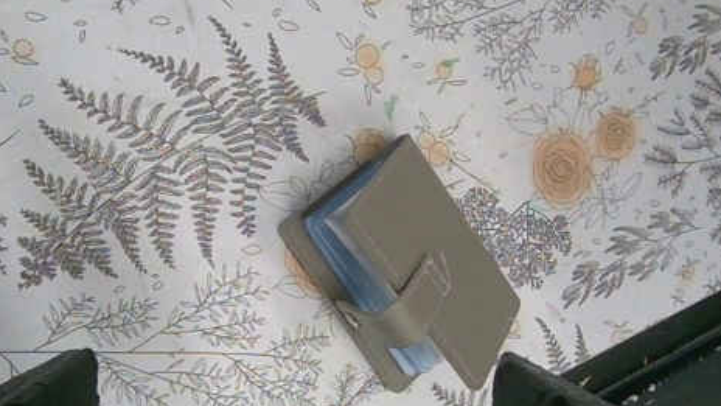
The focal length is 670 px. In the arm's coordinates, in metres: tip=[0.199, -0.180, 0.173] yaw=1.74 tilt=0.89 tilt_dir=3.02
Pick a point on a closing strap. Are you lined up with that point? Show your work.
Closing strap: pixel (395, 327)
Where the gripper would land, going straight down: (176, 309)
Error right in the image ≈ 0.084 m
Error up in the image ≈ -0.006 m
Image right, in the arm's axes = (cos(yaw), sin(yaw)) = (cos(1.74), sin(1.74)) = (-0.168, 0.986)
Image up, in the arm's axes = (-sin(yaw), cos(yaw)) = (-0.986, -0.168)
Move = error right · image right + error up · image up = 0.084 · (-0.168, 0.986) + (-0.006) · (-0.986, -0.168) = (-0.008, 0.084) m
New position = tip + move = (0.199, -0.180) + (-0.008, 0.084) = (0.191, -0.096) m
Length of the move = √((-0.008)² + 0.084²) = 0.084 m
Lined up (within 0.02 m)? 0.084 ≥ 0.02, so no
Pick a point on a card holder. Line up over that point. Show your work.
Card holder: pixel (454, 305)
Where the gripper would land, going straight down: (176, 309)
Error right in the image ≈ 0.119 m
Error up in the image ≈ 0.001 m
Image right, in the arm's axes = (cos(yaw), sin(yaw)) = (cos(1.74), sin(1.74)) = (-0.168, 0.986)
Image up, in the arm's axes = (-sin(yaw), cos(yaw)) = (-0.986, -0.168)
Move = error right · image right + error up · image up = 0.119 · (-0.168, 0.986) + 0.001 · (-0.986, -0.168) = (-0.021, 0.117) m
New position = tip + move = (0.199, -0.180) + (-0.021, 0.117) = (0.178, -0.063) m
Length of the move = √((-0.021)² + 0.117²) = 0.119 m
Lined up already (within 0.02 m)? 0.119 ≥ 0.02, so no
